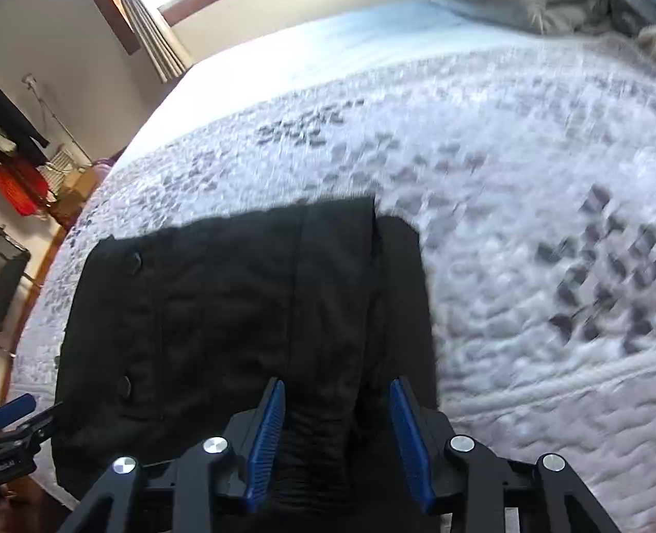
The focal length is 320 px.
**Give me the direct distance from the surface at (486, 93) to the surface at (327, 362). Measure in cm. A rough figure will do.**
Close to 46 cm.

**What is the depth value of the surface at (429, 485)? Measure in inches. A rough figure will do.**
2 in.

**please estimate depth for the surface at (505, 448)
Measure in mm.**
155 mm or so.

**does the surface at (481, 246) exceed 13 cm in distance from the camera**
Yes.

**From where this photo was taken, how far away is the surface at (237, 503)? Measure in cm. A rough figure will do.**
It's 6 cm away.

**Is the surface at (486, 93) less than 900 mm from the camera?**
Yes.

